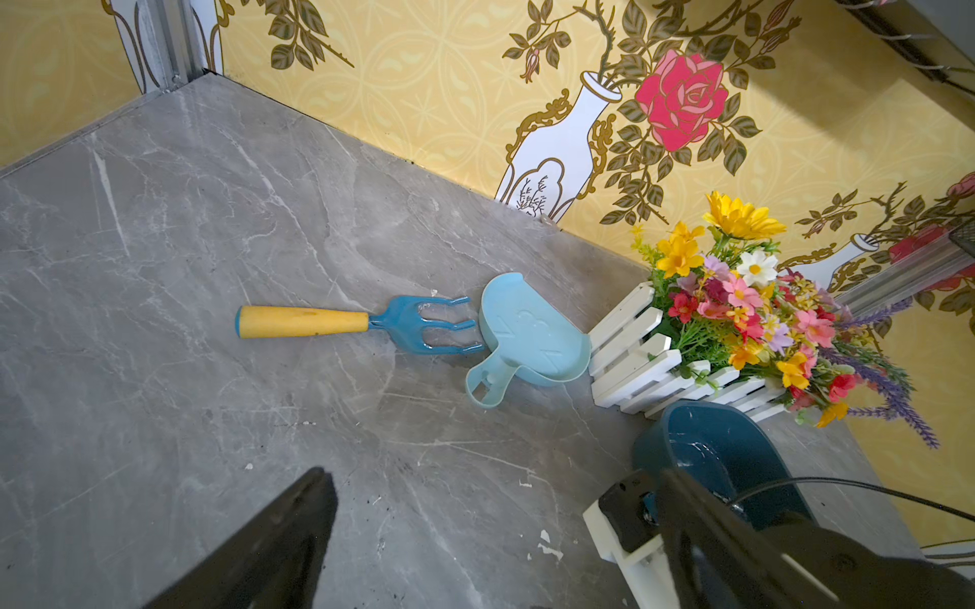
**Question:** The dustpan at column 540, row 347: how far in front of the fingers, along the direction the hand points? Answer in centimetres. Answer in a sentence.
**Answer:** The gripper's remaining advance to be level with the dustpan at column 540, row 347 is 27.6 centimetres.

**Question:** What is the depth value of the flower planter at column 635, row 358? Answer in centimetres. Answer in a sentence.
**Answer:** The camera's distance to the flower planter at column 635, row 358 comes out to 35.1 centimetres.

**Question:** Horizontal alignment with the dustpan at column 540, row 347 requires moving which way, left or right? Answer in a sentence.
**Answer:** Horizontally, the dustpan at column 540, row 347 is offset from the gripper to the right.

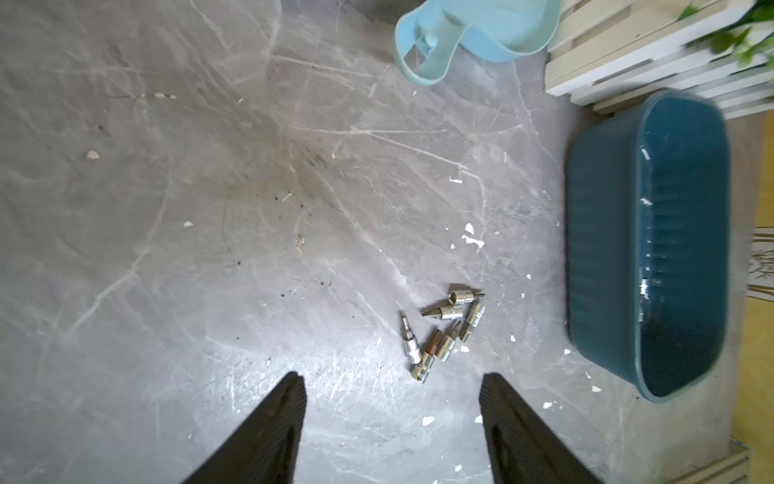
**Question:** The light blue dustpan at column 504, row 31: how far in front of the fingers, along the direction the hand points? Answer in centimetres. Answer in a sentence.
**Answer:** The gripper's remaining advance to be level with the light blue dustpan at column 504, row 31 is 21.6 centimetres.

**Question:** What is the depth value of the dark teal storage box at column 649, row 163? Answer in centimetres. Answer in a sentence.
**Answer:** The camera's distance to the dark teal storage box at column 649, row 163 comes out to 31.2 centimetres.

**Question:** Horizontal alignment with the light blue dustpan at column 504, row 31 requires moving which way, left or right? Answer in a sentence.
**Answer:** Horizontally, the light blue dustpan at column 504, row 31 is offset from the gripper to the right.

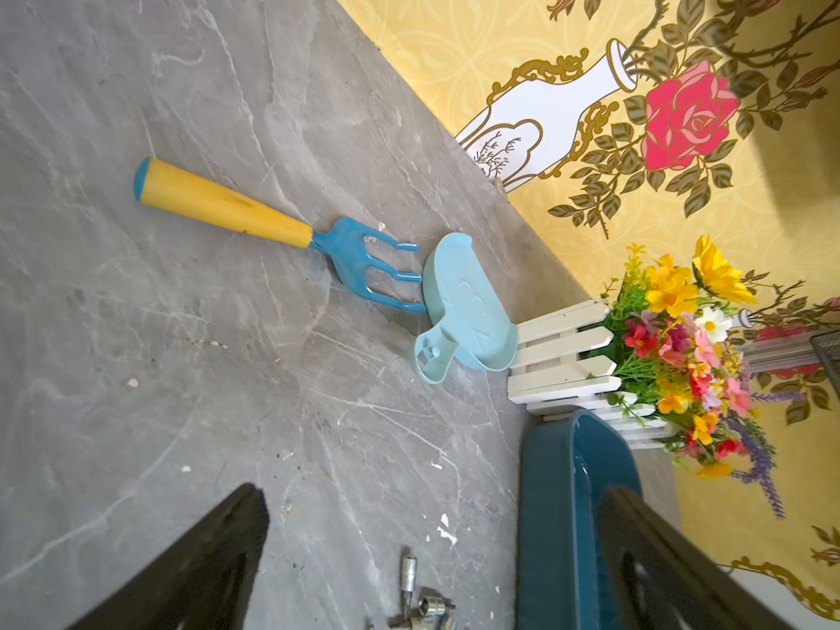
**Question:** The yellow-handled rake at column 170, row 189: how far in front of the fingers, along the direction the hand points? Answer in centimetres. Answer in a sentence.
**Answer:** The gripper's remaining advance to be level with the yellow-handled rake at column 170, row 189 is 14.5 centimetres.

**Question:** What is the depth value of the light blue dustpan at column 471, row 333? Answer in centimetres. Answer in a sentence.
**Answer:** The camera's distance to the light blue dustpan at column 471, row 333 comes out to 38.6 centimetres.

**Question:** Horizontal alignment with the yellow-handled rake at column 170, row 189 requires moving which way, left or right? Answer in a sentence.
**Answer:** Horizontally, the yellow-handled rake at column 170, row 189 is offset from the gripper to the left.

